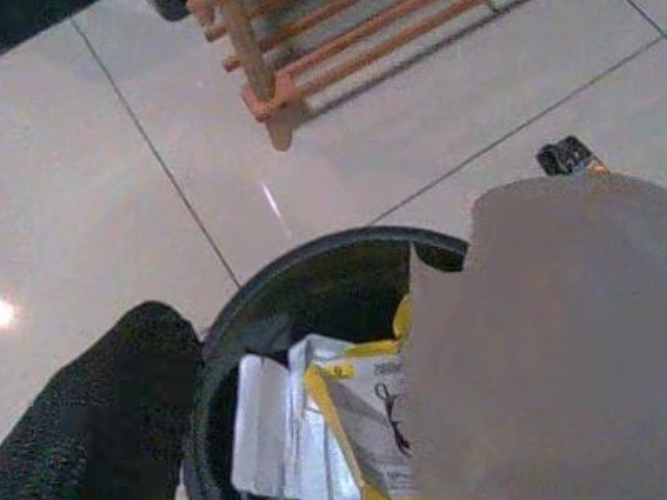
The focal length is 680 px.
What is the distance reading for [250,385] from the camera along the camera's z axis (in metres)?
0.480

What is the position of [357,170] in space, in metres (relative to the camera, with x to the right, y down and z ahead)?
(0.027, -0.085, 0.743)

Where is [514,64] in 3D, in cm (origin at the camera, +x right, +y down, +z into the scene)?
(20.4, -20.9, 76.3)

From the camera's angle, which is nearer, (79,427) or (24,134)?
(79,427)

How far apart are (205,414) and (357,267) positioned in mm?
147

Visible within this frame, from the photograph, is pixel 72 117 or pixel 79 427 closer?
pixel 79 427

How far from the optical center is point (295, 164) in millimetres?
755

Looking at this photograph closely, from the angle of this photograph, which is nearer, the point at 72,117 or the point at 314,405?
the point at 314,405

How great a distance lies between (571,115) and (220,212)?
1.304ft

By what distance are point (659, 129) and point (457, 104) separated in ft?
0.716

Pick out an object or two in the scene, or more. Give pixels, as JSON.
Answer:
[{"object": "blurred grey sheet", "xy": [619, 439]}]

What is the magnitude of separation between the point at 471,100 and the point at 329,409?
0.430 meters

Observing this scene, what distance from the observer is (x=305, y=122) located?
0.770m

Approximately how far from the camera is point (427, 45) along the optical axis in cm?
78.4

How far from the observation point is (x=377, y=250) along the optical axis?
1.533 feet

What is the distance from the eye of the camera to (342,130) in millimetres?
761

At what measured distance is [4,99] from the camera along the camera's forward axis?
837 millimetres

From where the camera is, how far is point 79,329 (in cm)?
72.2
